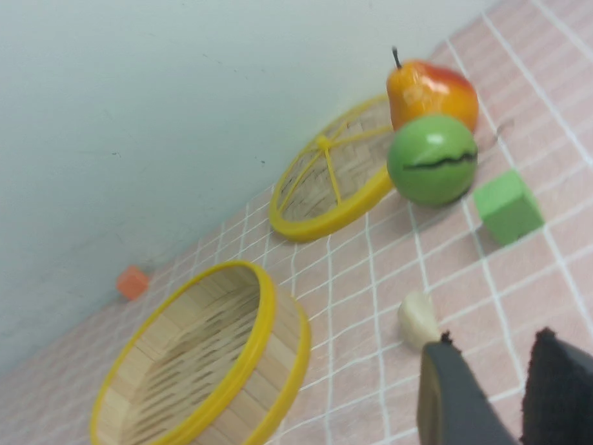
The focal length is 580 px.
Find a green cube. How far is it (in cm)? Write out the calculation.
Location: (502, 197)
Endpoints: (492, 180), (523, 235)
Apparent size = √((523 - 492)² + (235 - 180)²) = 63 px
Actual size ≈ 4.6 cm
Depth = focal length × actual size / apparent size = 580 × 4.6 / 63 = 42.3 cm
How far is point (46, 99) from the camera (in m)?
0.740
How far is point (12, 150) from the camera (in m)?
0.779
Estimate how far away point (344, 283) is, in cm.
54.8
